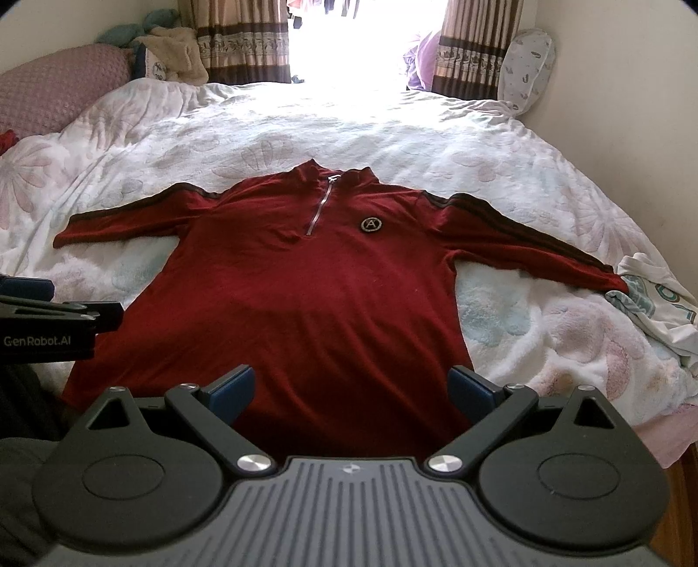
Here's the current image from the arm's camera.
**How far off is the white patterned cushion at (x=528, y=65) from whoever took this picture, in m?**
Somewhere near 1.437 meters.

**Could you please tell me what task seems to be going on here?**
A garment laid out flat on a bed seems to be about to be folded.

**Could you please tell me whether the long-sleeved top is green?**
No, the long-sleeved top is dark red.

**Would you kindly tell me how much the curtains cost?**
Sorry, I can't tell their price.

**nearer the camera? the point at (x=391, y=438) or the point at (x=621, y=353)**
That's the point at (x=391, y=438).

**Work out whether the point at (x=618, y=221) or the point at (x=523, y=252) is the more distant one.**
The point at (x=618, y=221) is further.

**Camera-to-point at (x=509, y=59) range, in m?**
Its depth is about 1.505 meters.

